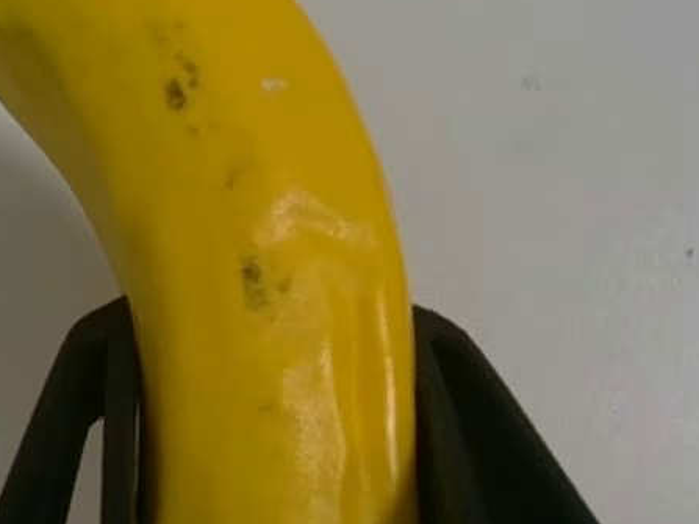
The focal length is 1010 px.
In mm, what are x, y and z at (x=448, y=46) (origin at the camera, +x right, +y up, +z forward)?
(18, 42, 207)

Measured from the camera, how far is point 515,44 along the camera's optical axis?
8.22 inches

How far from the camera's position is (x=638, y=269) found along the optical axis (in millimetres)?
195

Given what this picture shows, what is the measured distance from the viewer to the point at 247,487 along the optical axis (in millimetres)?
88

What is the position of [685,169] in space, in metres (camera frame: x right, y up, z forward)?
(0.061, 0.017, 0.203)

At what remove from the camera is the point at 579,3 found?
8.39 inches

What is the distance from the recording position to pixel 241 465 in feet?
0.292

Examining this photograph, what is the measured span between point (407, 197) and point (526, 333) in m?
0.033

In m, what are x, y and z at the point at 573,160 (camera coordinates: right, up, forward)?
(0.041, 0.019, 0.201)

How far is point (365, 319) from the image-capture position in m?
0.095

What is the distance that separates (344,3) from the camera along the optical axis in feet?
0.682

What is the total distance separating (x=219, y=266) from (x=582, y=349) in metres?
0.110

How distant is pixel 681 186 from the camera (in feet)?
0.661

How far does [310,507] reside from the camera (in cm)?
8.9

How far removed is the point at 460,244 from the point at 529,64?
40 millimetres
